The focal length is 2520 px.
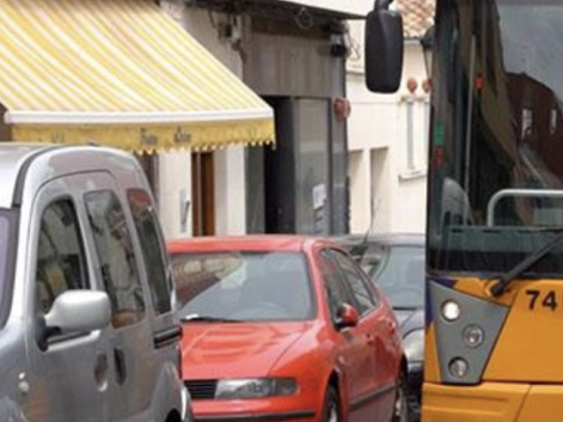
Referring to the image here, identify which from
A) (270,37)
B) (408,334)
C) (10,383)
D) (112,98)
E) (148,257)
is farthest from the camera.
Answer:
(270,37)

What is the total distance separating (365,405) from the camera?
16477 mm

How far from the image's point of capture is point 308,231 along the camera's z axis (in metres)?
36.3

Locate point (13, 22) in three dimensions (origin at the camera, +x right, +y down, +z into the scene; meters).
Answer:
(-2.46, -1.74, 23.28)

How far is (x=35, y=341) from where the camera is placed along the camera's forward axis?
10.2 m

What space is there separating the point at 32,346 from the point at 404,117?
4020 cm

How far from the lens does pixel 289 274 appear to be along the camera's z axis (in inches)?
633

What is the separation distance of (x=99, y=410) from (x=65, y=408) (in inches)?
20.7

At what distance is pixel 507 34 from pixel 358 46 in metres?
28.5

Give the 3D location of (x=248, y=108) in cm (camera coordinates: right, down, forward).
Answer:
(-37, -114, 2790)

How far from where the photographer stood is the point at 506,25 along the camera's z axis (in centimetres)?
1280

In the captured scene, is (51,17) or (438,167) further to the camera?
(51,17)

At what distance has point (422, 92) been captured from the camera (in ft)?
171

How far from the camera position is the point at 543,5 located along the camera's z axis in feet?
41.9

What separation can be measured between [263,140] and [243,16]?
15.6 feet

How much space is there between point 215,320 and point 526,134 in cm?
364

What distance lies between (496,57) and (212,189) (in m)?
19.8

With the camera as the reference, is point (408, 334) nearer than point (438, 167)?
No

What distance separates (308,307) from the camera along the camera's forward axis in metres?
15.8

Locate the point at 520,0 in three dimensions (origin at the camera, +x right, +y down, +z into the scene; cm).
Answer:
(122, -107, 1280)

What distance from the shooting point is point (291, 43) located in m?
35.6

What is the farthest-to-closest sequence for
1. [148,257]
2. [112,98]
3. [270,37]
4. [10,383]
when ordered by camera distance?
[270,37], [112,98], [148,257], [10,383]

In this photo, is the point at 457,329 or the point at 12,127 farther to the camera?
the point at 12,127
